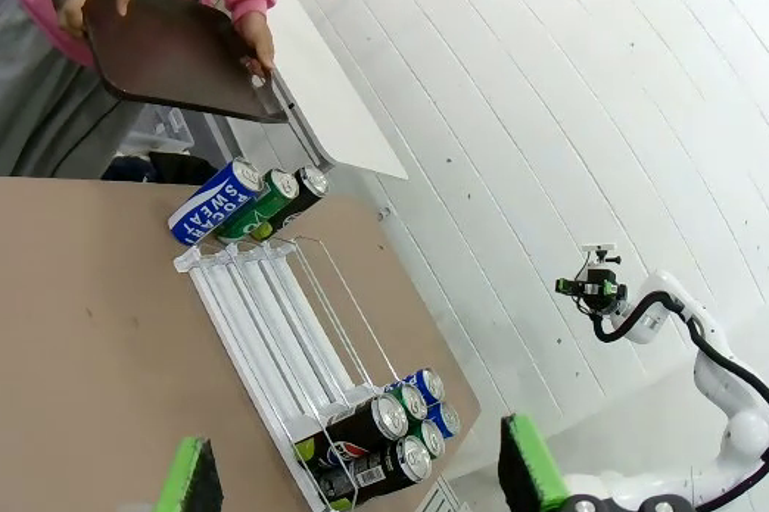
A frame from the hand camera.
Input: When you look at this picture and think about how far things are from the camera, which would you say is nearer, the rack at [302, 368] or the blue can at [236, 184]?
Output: The blue can
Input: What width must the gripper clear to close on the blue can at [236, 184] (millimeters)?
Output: 50 mm
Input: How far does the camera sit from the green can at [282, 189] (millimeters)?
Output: 692 mm
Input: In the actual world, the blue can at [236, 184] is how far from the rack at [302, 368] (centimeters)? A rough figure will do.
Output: 27 cm
